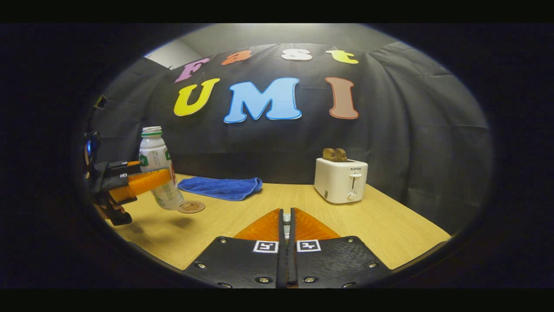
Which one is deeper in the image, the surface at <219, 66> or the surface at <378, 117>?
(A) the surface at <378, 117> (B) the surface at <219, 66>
B
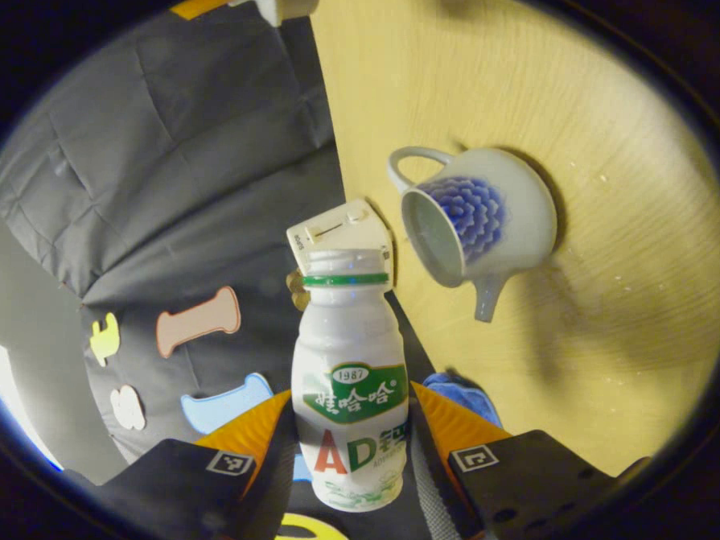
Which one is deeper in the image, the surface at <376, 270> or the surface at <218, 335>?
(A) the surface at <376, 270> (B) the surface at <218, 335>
B
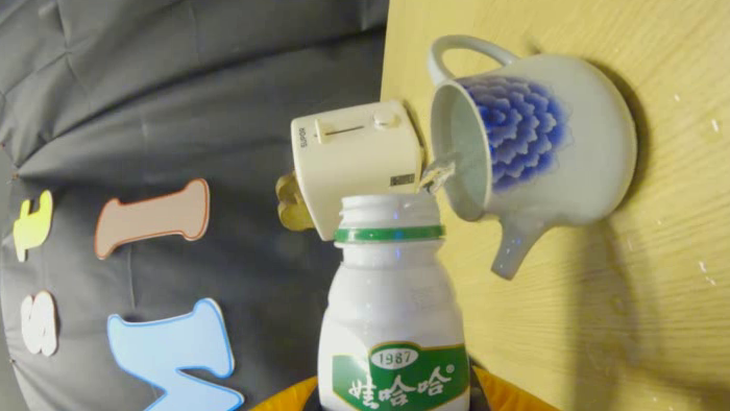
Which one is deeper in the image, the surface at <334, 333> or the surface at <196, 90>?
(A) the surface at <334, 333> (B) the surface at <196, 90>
B
